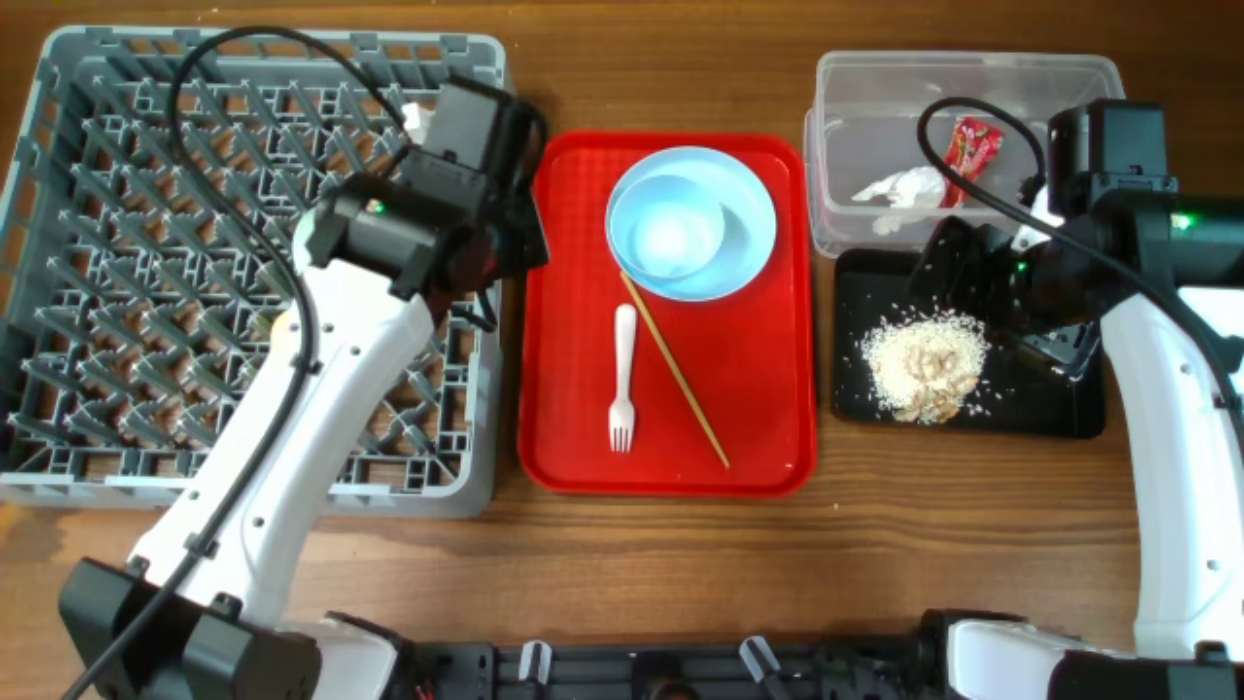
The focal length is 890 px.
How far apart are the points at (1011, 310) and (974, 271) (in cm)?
4.0
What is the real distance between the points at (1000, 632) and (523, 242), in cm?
44.2
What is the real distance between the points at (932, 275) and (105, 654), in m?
0.558
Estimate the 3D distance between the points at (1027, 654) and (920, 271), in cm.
26.9
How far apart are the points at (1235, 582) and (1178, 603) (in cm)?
2.5
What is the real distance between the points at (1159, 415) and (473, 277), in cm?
36.4
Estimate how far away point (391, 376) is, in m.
0.469
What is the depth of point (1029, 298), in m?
0.580
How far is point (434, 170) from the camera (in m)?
0.522
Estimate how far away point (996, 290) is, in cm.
61.8
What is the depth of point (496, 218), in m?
0.594
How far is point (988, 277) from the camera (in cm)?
62.8
